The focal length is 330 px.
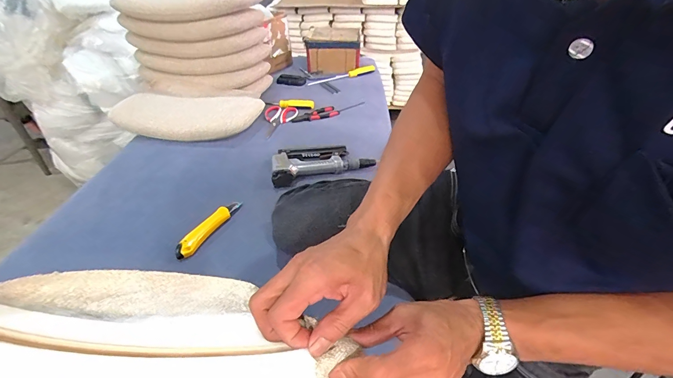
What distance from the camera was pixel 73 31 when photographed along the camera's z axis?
148.5cm

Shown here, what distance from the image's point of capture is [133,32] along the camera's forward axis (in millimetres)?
994

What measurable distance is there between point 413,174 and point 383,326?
151mm

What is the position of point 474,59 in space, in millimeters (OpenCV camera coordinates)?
(112, -105, 267)

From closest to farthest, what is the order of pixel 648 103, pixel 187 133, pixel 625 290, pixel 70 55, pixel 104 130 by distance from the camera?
1. pixel 648 103
2. pixel 625 290
3. pixel 187 133
4. pixel 70 55
5. pixel 104 130

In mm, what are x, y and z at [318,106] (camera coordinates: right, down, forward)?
(-60, -271, 1083)

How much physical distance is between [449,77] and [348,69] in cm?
105.9

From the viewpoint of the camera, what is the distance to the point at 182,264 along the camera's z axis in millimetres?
593

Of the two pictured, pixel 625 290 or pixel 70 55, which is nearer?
pixel 625 290

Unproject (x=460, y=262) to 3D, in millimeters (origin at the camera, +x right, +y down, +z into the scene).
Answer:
(185, 109, 490)

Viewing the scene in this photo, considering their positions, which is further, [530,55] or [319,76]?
[319,76]

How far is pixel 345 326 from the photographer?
0.266 meters

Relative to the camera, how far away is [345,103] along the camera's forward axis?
1113mm

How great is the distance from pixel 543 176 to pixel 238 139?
831mm

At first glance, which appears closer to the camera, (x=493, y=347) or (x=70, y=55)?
(x=493, y=347)

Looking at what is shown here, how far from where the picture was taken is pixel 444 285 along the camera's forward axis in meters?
0.496

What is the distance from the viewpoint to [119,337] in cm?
28.2

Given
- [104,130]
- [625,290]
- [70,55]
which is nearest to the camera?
[625,290]

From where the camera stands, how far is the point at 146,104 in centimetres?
100.3

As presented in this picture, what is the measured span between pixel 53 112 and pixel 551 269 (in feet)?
6.761

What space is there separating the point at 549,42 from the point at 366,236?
0.194 metres

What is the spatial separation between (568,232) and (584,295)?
0.224 ft

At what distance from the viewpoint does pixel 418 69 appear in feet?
8.039
